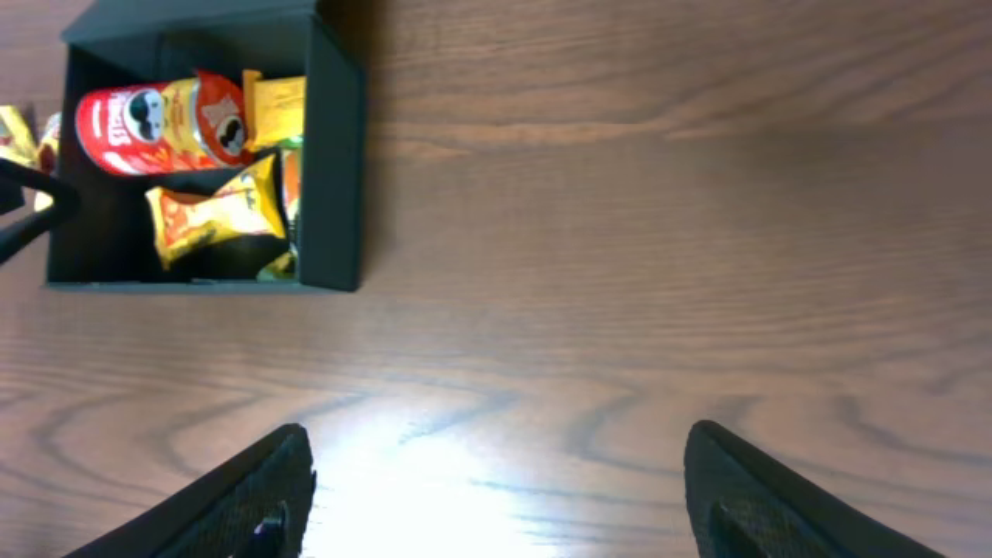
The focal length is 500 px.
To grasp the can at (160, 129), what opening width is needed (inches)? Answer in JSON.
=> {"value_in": 2.5}
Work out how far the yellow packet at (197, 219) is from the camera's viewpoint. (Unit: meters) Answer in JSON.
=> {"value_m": 0.370}
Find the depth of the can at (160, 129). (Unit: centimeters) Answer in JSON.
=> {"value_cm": 35.1}
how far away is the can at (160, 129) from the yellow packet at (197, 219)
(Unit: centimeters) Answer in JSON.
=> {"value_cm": 6.6}
